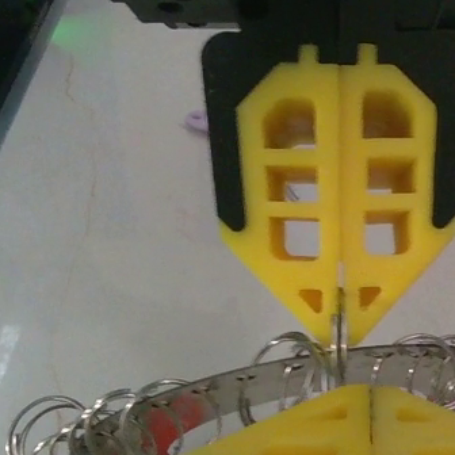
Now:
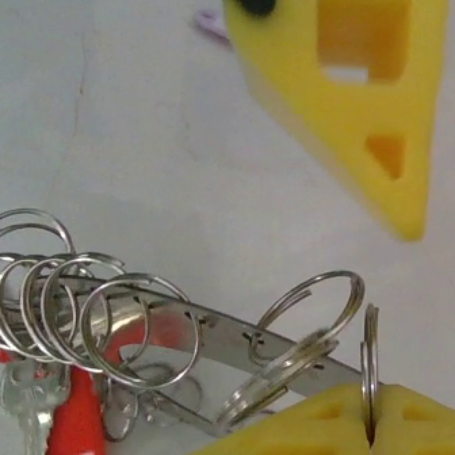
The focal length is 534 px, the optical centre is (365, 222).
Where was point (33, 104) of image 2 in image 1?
[52, 210]
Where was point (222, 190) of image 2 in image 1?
[215, 261]
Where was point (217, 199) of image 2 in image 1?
[211, 270]
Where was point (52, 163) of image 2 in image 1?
[69, 256]
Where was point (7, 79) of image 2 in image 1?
[31, 192]
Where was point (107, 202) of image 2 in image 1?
[116, 283]
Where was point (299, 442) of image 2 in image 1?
on the gripper
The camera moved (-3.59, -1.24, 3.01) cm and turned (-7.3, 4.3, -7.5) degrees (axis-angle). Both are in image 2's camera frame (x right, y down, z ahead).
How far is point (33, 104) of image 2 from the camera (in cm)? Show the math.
Match in image 1: (52, 210)
Lens distortion: too large to triangulate
Depth ≈ 24.2 cm
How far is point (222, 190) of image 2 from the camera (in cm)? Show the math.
Match in image 1: (215, 261)
Lens distortion: small
Without the rotation = (215, 261) rotated by (7.3, -4.3, 7.5) degrees = (171, 170)
Shift in x = 171 - 222 = -51 px
Pixels from centre = 171 - 365 = -194 px
Depth = (focal length · move right - pixels from centre · move ahead) / shift = (534 · (-3.59) - (-194) · 3.01) / (-51) = (-1917.06 - (-583.94)) / (-51) = -1333.12 / (-51) = 26.1 cm
